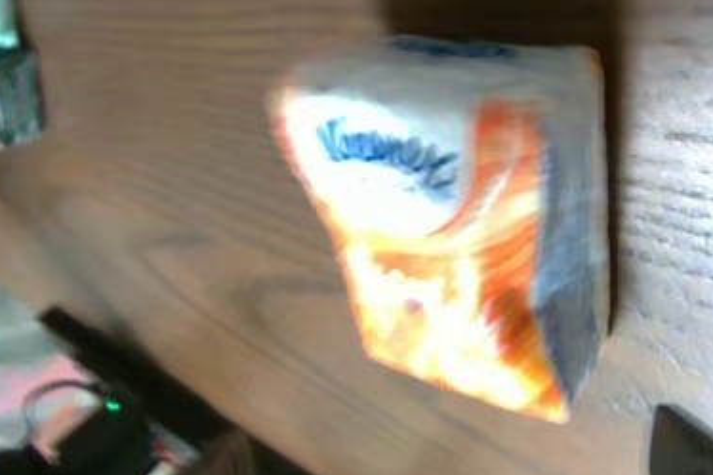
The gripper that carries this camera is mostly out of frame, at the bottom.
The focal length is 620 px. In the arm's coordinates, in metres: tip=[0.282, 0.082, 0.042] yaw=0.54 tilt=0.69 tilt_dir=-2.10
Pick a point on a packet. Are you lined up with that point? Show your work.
Packet: at (441, 132)
Where the gripper would land if lowered straight down: (527, 349)
Gap right in the picture ≈ -0.018 m
Gap up in the picture ≈ 0.041 m
Picture right, in the arm's axes = (cos(yaw), sin(yaw)) = (cos(0.54), sin(0.54)) = (0.858, 0.514)
Picture up, in the arm's axes = (-sin(yaw), cos(yaw)) = (-0.514, 0.858)
Move = gap right × picture right + gap up × picture up = -0.018 × (0.858, 0.514) + 0.041 × (-0.514, 0.858) = (-0.037, 0.026) m
Goal = tip + move = (0.282, 0.082) + (-0.037, 0.026) = (0.245, 0.108) m
Distance to move = √((-0.037)² + 0.026²) = 0.045 m
Lined up (within 0.02 m)? 0.045 ≥ 0.02, so no
